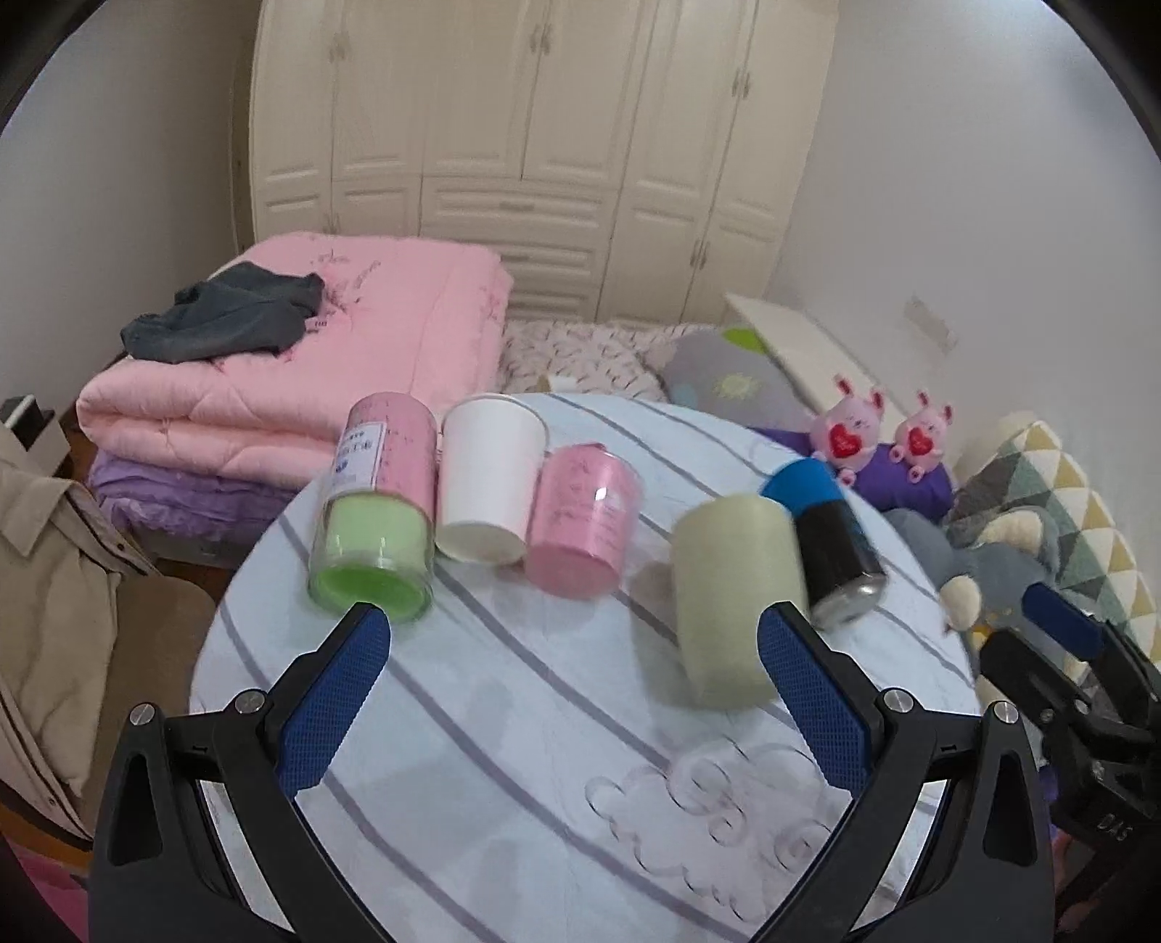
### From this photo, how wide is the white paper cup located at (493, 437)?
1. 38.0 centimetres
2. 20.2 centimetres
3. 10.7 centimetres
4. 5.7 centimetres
4

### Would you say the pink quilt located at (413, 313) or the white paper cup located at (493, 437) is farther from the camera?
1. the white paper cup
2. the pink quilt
2

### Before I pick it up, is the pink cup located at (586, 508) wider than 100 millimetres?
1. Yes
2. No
2

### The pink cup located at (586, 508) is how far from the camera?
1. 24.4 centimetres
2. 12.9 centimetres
1

